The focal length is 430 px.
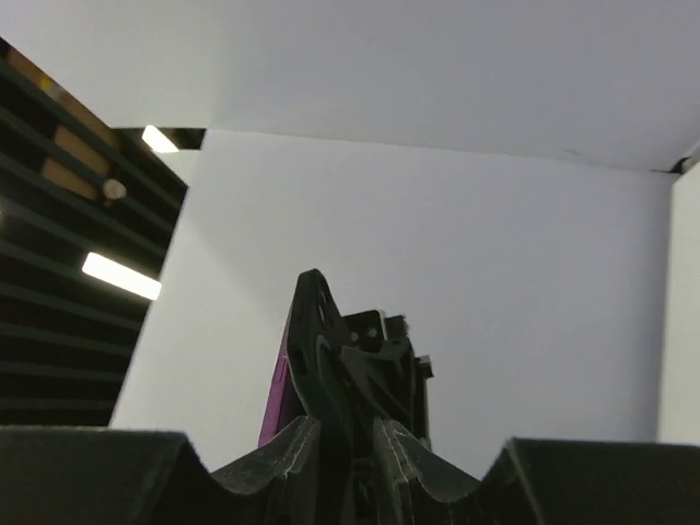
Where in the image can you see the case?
(317, 328)

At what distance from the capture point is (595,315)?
1.925 feet

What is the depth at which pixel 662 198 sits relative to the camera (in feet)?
2.03

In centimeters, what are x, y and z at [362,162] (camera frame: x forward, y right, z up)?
(70.7, 2.4, 16.2)

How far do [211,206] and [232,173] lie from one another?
67mm

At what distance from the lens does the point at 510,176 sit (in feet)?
2.17

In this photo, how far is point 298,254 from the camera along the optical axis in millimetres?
683

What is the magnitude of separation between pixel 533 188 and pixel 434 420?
0.37 metres

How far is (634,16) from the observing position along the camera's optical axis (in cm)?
42.0

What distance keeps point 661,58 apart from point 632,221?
0.24 metres

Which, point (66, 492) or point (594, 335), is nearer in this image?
point (66, 492)

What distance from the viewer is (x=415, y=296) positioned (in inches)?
25.00

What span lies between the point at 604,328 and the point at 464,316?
0.610ft

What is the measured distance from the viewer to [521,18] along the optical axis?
1.499 feet

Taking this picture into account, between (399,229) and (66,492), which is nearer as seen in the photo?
(66,492)

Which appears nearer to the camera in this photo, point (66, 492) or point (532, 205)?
point (66, 492)

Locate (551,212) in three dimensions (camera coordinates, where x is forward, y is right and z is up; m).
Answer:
(0.636, 0.303, 0.072)

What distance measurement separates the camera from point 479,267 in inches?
24.86
